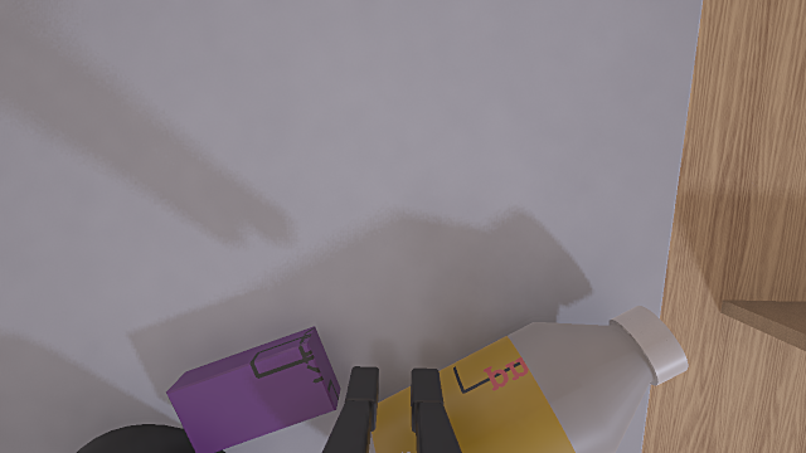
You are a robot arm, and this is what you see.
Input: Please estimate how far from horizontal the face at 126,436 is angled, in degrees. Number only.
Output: 90
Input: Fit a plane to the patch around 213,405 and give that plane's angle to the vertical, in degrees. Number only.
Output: 90
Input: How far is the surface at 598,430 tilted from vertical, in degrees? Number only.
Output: 88
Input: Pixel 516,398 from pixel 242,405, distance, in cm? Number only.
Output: 11.8
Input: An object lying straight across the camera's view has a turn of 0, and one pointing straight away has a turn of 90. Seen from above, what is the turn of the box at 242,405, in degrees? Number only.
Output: 20
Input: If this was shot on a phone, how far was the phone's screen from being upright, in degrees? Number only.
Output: 81
